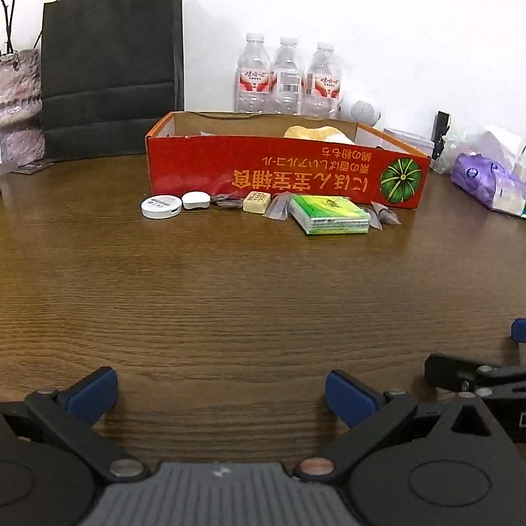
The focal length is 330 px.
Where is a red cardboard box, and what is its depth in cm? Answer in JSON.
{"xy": [269, 178], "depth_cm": 33.2}
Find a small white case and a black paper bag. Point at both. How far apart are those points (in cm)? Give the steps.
Small white case: pixel (195, 200), depth ~ 31.5 cm
Black paper bag: pixel (112, 73), depth ~ 43.6 cm
Offset in the image plane ~ 32.0 cm
Depth offset = 43.6 - 31.5 = 12.1 cm
Total distance = sqrt(offset in the image plane**2 + depth offset**2) = sqrt(32.0**2 + 12.1**2) = 34.2 cm
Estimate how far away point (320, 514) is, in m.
0.046
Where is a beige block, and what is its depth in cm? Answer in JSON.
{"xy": [257, 202], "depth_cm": 31.2}
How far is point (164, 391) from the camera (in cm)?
15.7
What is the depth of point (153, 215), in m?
0.305
